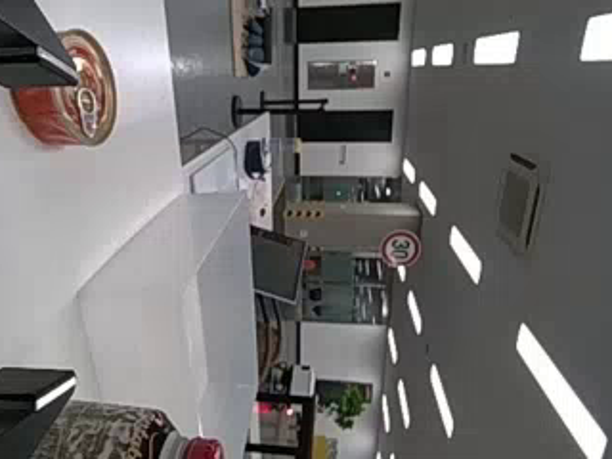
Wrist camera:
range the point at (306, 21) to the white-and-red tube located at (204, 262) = Not visible
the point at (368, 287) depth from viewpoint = 28 ft
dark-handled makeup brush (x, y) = Can't see any dark-handled makeup brush
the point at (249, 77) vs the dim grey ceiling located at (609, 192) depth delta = 8 ft
